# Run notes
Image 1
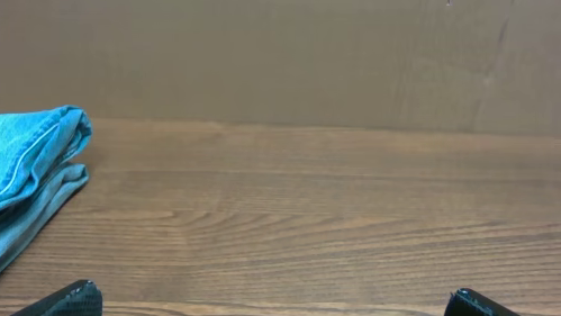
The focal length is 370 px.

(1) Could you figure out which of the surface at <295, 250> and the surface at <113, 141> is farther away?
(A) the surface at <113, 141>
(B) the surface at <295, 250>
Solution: (A)
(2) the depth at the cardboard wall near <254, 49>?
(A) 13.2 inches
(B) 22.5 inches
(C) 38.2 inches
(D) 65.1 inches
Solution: (B)
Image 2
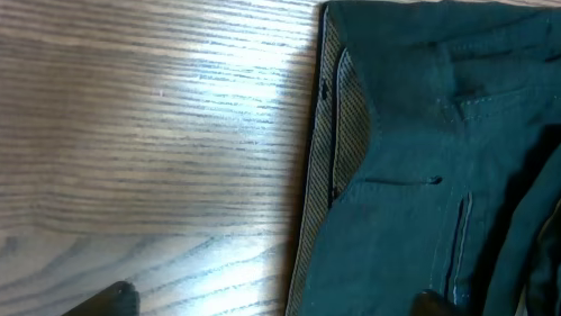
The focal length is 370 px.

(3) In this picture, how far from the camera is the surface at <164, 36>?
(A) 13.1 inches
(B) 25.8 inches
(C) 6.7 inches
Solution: (C)
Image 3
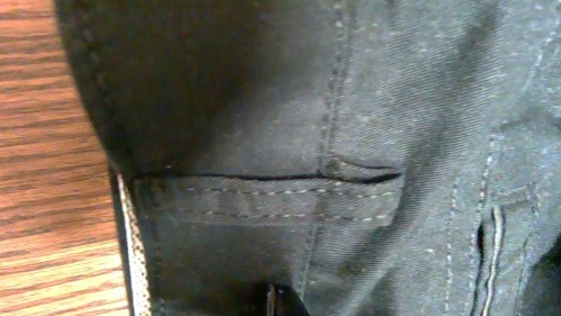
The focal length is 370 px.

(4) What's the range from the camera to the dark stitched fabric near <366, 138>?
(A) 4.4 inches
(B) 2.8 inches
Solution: (A)
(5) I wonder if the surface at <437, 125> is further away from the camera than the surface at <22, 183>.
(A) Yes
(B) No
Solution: (A)
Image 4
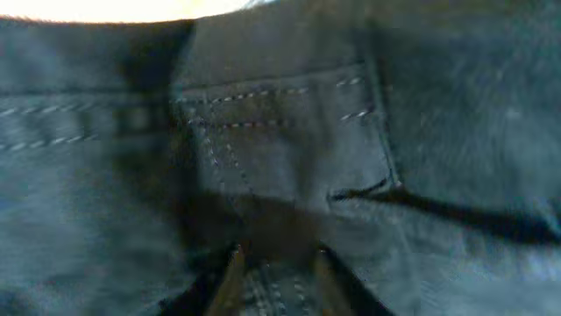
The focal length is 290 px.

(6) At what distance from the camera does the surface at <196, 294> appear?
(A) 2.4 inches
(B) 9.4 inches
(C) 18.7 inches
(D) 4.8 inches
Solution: (A)
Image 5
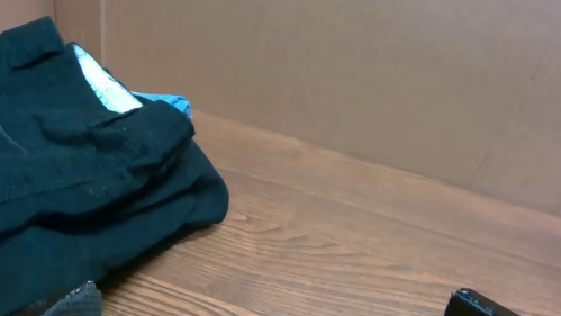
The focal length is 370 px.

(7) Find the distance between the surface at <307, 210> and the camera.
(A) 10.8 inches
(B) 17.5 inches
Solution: (B)
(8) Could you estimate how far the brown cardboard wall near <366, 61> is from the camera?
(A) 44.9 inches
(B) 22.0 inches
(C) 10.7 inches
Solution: (B)
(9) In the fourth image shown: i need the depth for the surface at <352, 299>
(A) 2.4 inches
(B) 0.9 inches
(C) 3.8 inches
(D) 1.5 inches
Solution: (A)
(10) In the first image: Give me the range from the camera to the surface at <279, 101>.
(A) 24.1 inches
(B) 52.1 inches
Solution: (A)
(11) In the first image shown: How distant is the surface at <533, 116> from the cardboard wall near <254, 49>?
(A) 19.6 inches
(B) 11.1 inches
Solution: (A)
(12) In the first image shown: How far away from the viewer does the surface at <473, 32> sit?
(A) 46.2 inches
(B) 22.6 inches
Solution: (B)
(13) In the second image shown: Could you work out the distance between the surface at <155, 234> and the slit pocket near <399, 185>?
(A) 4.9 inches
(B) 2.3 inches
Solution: (A)
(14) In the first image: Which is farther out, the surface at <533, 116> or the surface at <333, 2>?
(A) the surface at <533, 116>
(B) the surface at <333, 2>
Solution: (A)
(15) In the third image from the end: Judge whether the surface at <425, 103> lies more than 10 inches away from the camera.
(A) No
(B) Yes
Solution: (A)
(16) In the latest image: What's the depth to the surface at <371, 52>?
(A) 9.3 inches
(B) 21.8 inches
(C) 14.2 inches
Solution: (B)
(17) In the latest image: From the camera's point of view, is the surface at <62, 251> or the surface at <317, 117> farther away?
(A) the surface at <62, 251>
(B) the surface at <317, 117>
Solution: (B)
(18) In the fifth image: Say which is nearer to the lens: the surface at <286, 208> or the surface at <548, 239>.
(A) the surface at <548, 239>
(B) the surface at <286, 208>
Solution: (B)
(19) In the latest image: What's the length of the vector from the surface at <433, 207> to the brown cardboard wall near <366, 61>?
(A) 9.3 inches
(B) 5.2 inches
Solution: (A)
